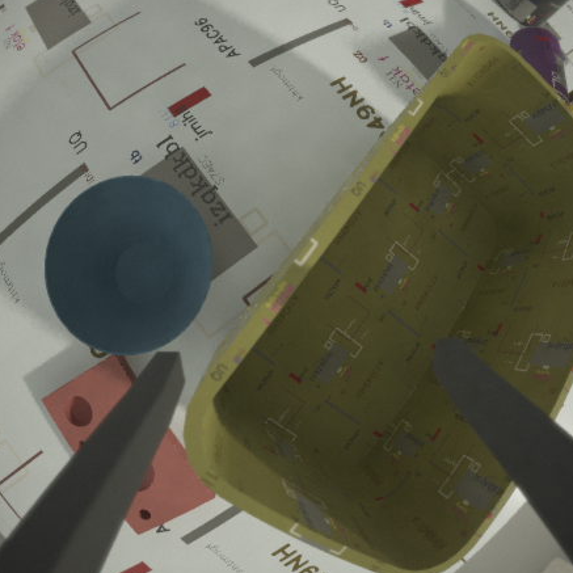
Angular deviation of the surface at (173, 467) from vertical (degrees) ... 90
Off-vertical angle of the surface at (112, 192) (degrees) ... 23
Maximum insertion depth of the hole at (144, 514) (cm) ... 0.8
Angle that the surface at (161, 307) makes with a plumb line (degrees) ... 36
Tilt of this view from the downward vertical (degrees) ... 9
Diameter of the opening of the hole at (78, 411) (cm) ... 1.9
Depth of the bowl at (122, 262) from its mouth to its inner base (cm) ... 4.3
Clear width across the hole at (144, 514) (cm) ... 0.8
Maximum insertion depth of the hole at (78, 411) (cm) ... 0.9
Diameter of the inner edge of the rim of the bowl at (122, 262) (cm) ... 8.4
